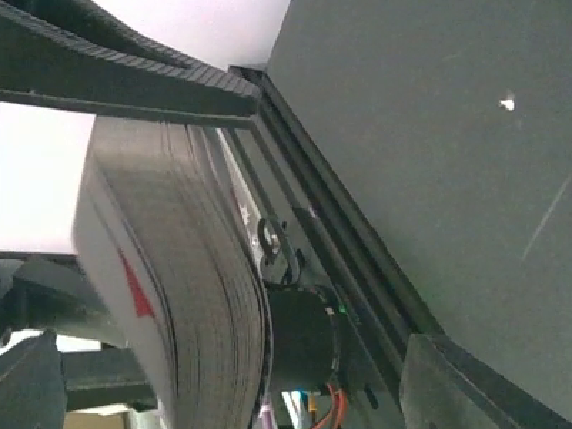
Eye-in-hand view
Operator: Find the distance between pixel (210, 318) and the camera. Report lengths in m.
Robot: Estimated at 0.090 meters.
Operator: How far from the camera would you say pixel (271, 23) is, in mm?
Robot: Close to 555 millimeters.
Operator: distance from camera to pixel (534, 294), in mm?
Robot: Maybe 257 millimeters.
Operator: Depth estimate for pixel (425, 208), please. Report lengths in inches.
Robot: It's roughly 12.5 inches from the lens.
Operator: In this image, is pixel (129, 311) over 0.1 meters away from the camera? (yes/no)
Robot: no
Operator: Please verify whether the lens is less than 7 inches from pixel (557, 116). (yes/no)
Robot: no
